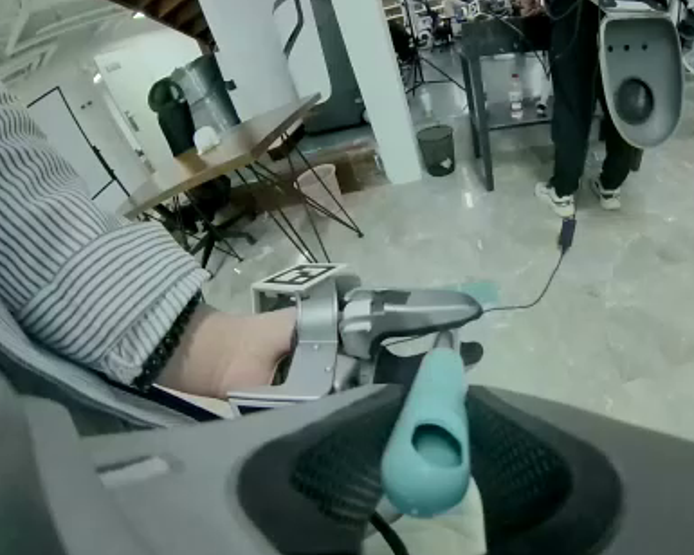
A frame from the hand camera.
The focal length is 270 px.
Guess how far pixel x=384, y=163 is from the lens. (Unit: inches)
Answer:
64.2 in
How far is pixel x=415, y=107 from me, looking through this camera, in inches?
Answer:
67.9 in
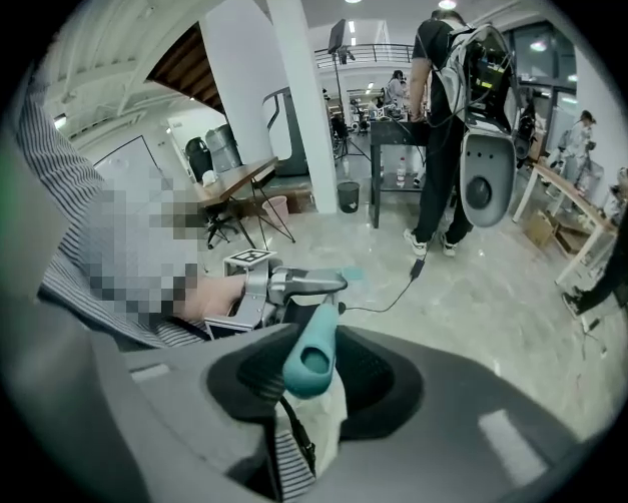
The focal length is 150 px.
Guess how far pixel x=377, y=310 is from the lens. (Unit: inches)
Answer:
32.2 in
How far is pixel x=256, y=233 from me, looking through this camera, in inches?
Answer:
64.8 in
